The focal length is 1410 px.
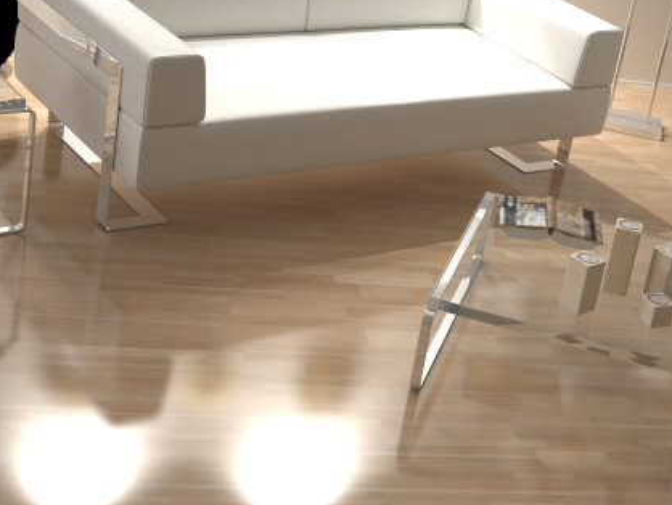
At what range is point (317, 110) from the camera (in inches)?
162

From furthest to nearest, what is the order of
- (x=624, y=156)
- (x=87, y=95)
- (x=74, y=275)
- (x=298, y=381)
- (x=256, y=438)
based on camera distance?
(x=624, y=156), (x=87, y=95), (x=74, y=275), (x=298, y=381), (x=256, y=438)

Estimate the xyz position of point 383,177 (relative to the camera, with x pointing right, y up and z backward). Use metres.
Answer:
(0.16, 0.25, -4.70)

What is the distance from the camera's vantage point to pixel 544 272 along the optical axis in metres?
3.66

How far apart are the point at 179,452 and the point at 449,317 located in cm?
99

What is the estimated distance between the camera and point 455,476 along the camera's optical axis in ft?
10.6

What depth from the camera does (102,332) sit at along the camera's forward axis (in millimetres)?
3582

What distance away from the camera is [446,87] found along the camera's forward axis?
4421 millimetres

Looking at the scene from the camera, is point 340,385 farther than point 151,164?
No

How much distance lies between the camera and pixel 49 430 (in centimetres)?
319

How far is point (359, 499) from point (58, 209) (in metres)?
1.49

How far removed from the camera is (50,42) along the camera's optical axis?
167 inches

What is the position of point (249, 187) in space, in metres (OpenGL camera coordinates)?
(-0.27, 0.21, -4.48)

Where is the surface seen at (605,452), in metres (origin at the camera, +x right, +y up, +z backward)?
(0.65, -0.48, -3.41)

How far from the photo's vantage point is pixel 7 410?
3233 mm

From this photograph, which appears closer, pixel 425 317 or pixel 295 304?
pixel 425 317

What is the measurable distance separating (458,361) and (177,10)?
1.49 meters

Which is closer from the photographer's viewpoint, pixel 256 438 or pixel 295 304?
pixel 256 438

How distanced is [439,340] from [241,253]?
66 cm

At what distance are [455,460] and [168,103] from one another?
1246mm

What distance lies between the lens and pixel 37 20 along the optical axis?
429 centimetres

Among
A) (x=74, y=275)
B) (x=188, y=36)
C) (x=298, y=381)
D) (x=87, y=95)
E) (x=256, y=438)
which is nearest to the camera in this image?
(x=256, y=438)

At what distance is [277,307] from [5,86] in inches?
37.3
